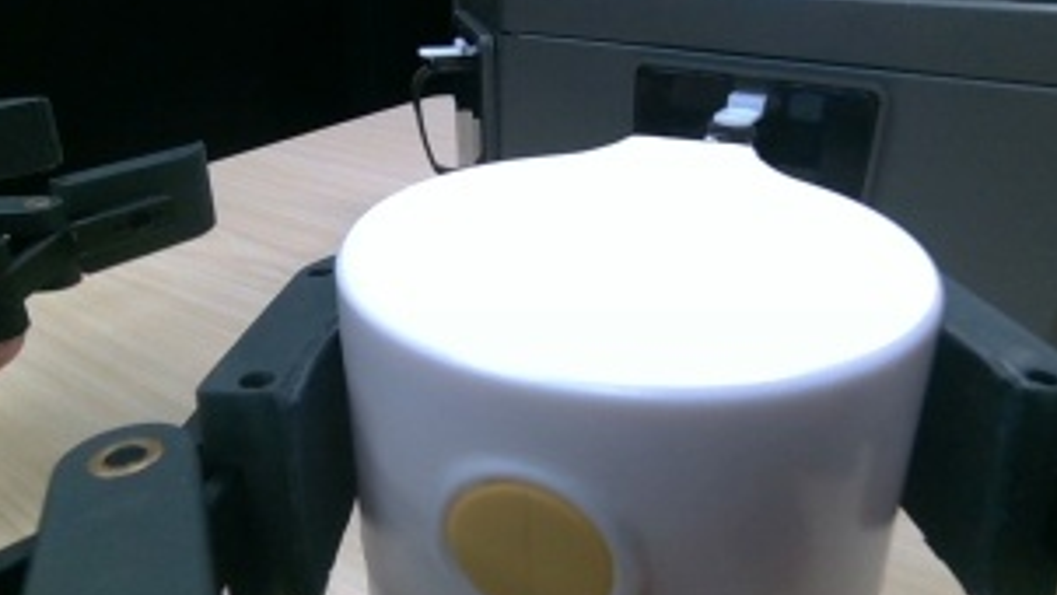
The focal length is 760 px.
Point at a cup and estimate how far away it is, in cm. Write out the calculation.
Pixel: (642, 316)
Edge pixels: (351, 404), (918, 404)
Size in pixels = 918 - 351 = 567 px
Real size ≈ 5.4 cm
Distance = focal length * real size / size in pixels = 760 * 5.4 / 567 = 7.2 cm
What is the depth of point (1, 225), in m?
0.188
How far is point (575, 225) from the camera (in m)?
0.082
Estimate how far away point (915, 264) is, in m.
0.077
